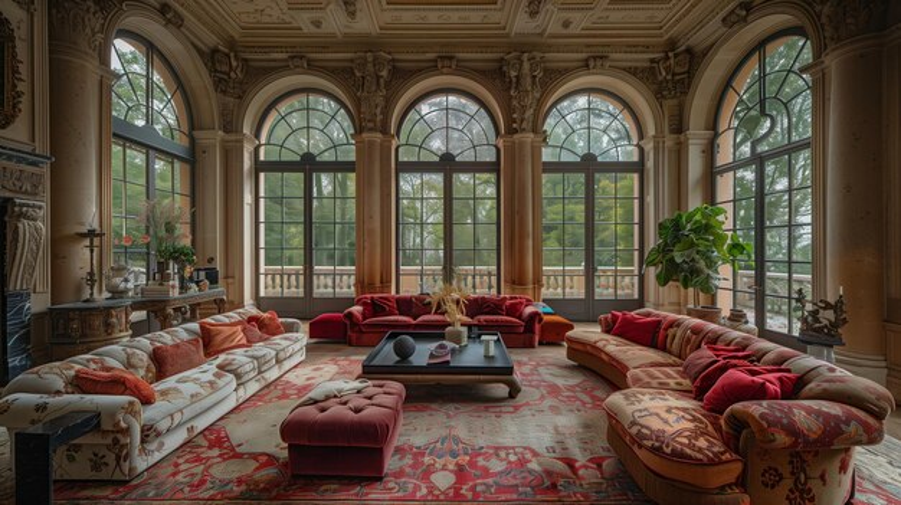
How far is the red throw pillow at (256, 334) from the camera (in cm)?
432.8
